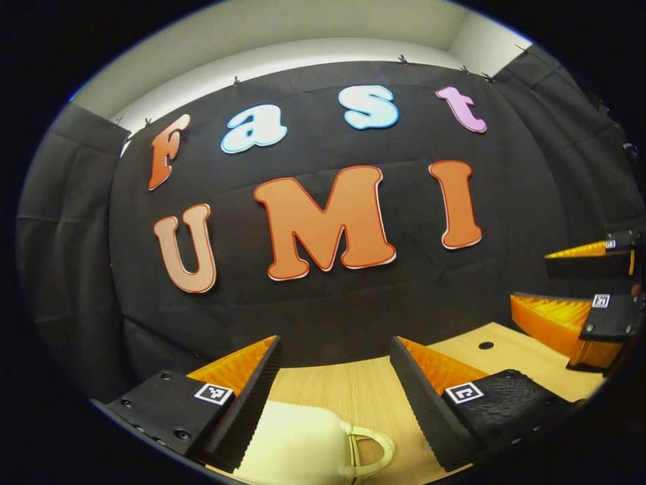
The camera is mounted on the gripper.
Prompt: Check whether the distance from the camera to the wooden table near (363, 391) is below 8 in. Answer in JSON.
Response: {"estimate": false}

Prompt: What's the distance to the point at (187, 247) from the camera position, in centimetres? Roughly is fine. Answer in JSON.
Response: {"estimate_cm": 68}

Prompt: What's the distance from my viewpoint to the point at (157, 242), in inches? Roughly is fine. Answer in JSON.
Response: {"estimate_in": 27}

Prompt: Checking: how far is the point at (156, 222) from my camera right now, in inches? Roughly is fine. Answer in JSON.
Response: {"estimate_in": 27}

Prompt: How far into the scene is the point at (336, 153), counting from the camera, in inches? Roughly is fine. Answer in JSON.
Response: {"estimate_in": 25}

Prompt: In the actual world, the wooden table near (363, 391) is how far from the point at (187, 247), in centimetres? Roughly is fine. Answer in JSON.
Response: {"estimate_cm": 81}

